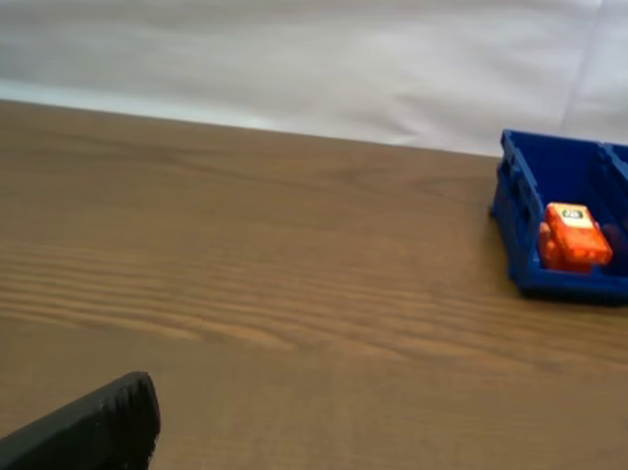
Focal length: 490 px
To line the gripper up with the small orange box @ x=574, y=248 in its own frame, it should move 13.1 cm to the right and 11.3 cm down.
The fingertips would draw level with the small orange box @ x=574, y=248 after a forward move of 27.5 cm.
